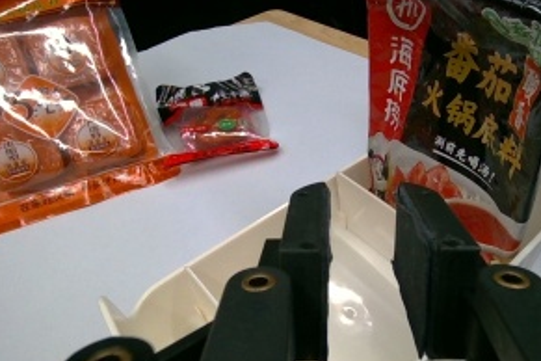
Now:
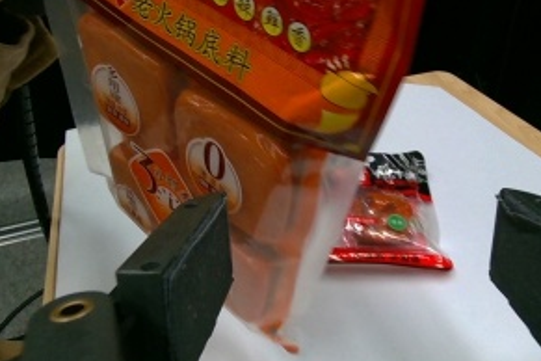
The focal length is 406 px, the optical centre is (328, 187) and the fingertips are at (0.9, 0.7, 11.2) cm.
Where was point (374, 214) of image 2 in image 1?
[207, 123]
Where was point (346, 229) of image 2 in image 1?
[182, 137]
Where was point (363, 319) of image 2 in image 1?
[209, 201]
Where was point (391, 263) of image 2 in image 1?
[225, 154]
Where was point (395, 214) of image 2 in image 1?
[224, 119]
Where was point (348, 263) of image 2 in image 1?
[189, 162]
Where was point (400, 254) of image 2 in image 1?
[232, 146]
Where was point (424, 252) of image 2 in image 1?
[253, 140]
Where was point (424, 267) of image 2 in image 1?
[254, 150]
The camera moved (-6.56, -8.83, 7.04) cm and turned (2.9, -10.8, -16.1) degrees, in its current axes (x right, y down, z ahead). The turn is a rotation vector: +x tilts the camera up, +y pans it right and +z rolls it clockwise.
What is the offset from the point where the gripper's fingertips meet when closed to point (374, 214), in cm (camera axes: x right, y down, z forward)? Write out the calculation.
Match in image 1: (207, 123)
Lens distortion: small
Corrected for the turn = (207, 123) rotated by (-2.9, 10.8, 16.1) degrees = (305, 126)
Disparity in y = 126 - 214 = -88 px
Pixels from centre = 126 - 187 = -61 px
Depth = (focal length * move down - pixels from centre * move ahead) / disparity = (406 * (-8.83) - (-61) * 7.04) / (-88) = (-3584.98 - (-429.44)) / (-88) = -3155.54 / (-88) = 35.9 cm
Right of the camera = (x - centre x) * depth / focal length = (374 - 328) * 35.9 / 406 = 4.1 cm
Down from the camera = (y - centre y) * depth / focal length = (214 - 187) * 35.9 / 406 = 2.4 cm
From the fingertips = (right, down, depth) - fingertips = (4.1, 2.4, 35.9) - (0.9, 0.7, 11.2) = (3.2, 1.7, 24.7) cm
Would the fingertips close on that exact spot? no
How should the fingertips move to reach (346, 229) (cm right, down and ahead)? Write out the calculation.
Match in image 1: (182, 137)
Lens distortion: small
Corrected for the turn = (182, 137) rotated by (-2.9, 10.8, 16.1) degrees = (279, 133)
Disparity in y = 133 - 229 = -96 px
Pixels from centre = 133 - 187 = -54 px
Depth = (focal length * move down - pixels from centre * move ahead) / disparity = (406 * (-8.83) - (-54) * 7.04) / (-96) = (-3584.98 - (-380.16)) / (-96) = -3204.82 / (-96) = 33.4 cm
Right of the camera = (x - centre x) * depth / focal length = (346 - 328) * 33.4 / 406 = 1.5 cm
Down from the camera = (y - centre y) * depth / focal length = (229 - 187) * 33.4 / 406 = 3.5 cm
From the fingertips = (right, down, depth) - fingertips = (1.5, 3.5, 33.4) - (0.9, 0.7, 11.2) = (0.6, 2.8, 22.2) cm
Would the fingertips close on that exact spot? no
